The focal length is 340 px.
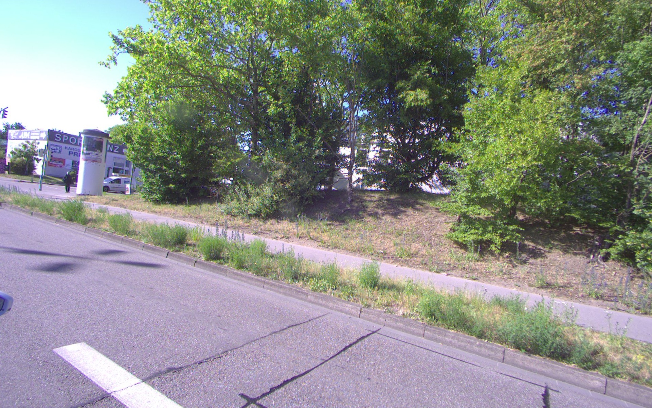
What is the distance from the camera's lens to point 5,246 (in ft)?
22.0

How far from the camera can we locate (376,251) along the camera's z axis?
1021 cm

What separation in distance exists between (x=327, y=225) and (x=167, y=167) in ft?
33.5

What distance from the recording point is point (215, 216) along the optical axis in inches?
577

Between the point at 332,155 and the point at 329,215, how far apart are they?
427 cm

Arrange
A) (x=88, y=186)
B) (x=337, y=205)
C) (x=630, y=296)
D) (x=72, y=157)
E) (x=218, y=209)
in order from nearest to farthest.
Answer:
1. (x=630, y=296)
2. (x=337, y=205)
3. (x=218, y=209)
4. (x=88, y=186)
5. (x=72, y=157)

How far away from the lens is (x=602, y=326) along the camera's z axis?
561 centimetres

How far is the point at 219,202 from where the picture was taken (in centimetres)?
1646

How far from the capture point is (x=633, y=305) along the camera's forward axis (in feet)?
22.5

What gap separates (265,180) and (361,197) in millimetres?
4324

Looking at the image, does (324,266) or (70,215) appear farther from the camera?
(70,215)

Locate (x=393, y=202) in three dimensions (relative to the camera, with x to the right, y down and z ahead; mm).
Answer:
(2776, -440, 14217)

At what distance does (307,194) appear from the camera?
1434 centimetres

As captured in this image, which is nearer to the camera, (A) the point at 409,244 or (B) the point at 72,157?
(A) the point at 409,244

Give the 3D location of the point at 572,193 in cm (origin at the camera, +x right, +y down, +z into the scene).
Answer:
(662, -51, 908)

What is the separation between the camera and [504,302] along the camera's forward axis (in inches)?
230

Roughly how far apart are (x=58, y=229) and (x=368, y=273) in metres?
9.59

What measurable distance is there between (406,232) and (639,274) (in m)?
5.94

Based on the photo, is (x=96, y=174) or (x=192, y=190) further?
(x=96, y=174)

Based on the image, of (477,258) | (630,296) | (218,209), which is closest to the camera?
(630,296)

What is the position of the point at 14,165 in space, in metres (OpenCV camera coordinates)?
(-39.65, -5.77, 42.49)

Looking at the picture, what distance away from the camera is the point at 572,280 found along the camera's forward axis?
26.7ft

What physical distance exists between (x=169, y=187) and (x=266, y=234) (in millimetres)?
7234
